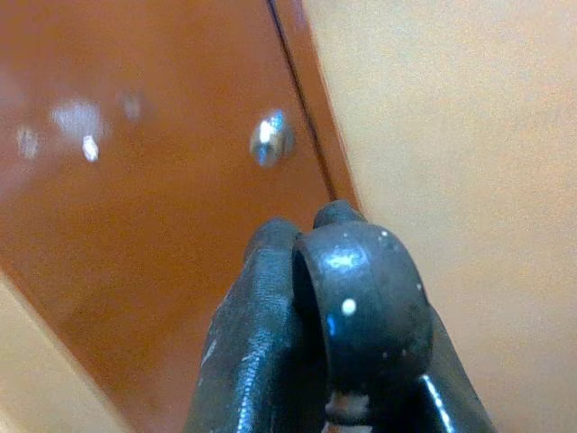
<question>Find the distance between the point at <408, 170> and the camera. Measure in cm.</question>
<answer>Approx. 47.4cm.</answer>
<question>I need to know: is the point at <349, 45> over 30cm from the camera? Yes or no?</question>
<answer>Yes.</answer>
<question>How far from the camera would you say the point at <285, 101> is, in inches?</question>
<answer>Approx. 18.6in.</answer>
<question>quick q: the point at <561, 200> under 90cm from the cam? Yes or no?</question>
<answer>Yes.</answer>
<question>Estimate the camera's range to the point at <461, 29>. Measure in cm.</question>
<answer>Approx. 38.4cm.</answer>
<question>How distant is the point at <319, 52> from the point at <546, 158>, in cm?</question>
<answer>Approx. 29.1cm.</answer>
